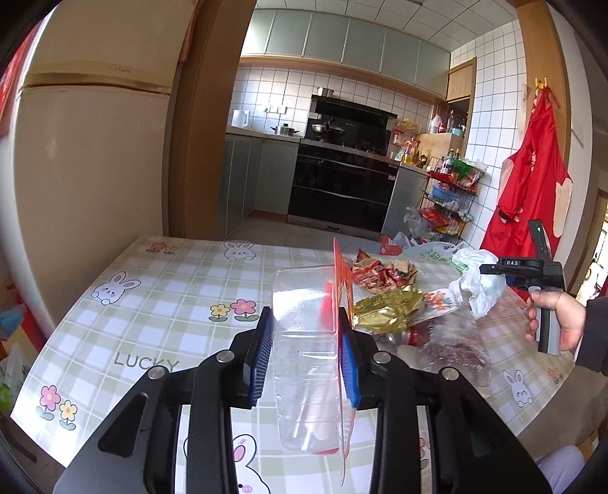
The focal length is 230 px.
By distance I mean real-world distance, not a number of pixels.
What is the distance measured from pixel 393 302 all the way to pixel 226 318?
0.796 ft

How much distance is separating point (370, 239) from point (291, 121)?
4.965 ft

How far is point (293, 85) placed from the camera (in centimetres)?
207.2

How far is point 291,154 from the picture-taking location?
75.02 inches

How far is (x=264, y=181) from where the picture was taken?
2.022 meters

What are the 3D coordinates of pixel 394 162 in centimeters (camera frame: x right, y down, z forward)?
(81.9, -79.8, 186.2)

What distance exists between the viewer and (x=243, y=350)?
3.39 inches

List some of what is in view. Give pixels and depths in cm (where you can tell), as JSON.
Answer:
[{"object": "gold wrapper", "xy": [388, 312], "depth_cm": 27.6}, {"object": "table", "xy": [152, 304], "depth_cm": 31.4}, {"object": "clear plastic package", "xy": [304, 350]}, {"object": "red wrapper", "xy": [384, 276], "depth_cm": 43.8}]

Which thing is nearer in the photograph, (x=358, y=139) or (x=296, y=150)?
(x=296, y=150)

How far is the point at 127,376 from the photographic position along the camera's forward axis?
193mm

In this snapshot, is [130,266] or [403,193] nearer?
[130,266]

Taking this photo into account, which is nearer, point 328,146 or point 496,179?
point 496,179

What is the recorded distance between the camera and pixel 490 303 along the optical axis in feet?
1.006

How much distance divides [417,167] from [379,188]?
1.593 feet

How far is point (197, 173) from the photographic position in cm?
71.1

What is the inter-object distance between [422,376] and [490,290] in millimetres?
372

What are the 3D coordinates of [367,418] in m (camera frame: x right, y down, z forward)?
(0.076, 0.192, 0.214)

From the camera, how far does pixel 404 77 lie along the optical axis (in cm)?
166.4
